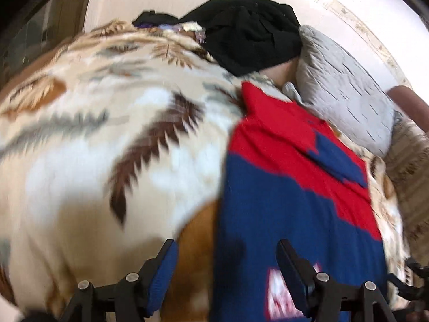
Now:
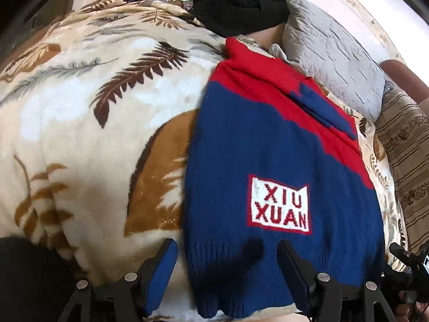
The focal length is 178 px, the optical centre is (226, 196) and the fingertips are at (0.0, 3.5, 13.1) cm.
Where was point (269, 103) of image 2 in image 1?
[288, 173]
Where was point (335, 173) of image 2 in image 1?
[347, 240]
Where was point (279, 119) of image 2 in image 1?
[297, 192]
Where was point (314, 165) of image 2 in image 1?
[329, 239]
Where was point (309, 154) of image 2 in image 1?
[325, 226]
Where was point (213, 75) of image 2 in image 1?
[233, 143]
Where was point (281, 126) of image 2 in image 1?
[299, 200]
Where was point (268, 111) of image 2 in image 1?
[287, 184]
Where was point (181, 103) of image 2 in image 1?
[201, 187]
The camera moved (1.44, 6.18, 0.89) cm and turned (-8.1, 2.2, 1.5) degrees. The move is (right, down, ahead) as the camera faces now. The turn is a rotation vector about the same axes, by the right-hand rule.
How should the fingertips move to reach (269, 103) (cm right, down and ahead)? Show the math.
In image 1: (288, 173)
Lens distortion: too large to triangulate
Depth: about 20.4 cm
Right of the camera: about 5.6 cm
Down from the camera: about -12.1 cm
From the fingertips = (right, down, depth) - fingertips = (5.6, -12.1, 20.4) - (0.0, 3.5, 13.1) = (5.6, -15.6, 7.3) cm
Between the fingers? no
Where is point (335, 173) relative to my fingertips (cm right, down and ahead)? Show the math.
In image 1: (347, 240)
Lens distortion: too large to triangulate
Depth: about 20.5 cm
Right of the camera: about 14.8 cm
Down from the camera: about -3.0 cm
From the fingertips = (right, down, depth) - fingertips = (14.8, -3.0, 20.5) - (0.0, 3.5, 13.1) = (14.8, -6.5, 7.4) cm
Between the fingers? no
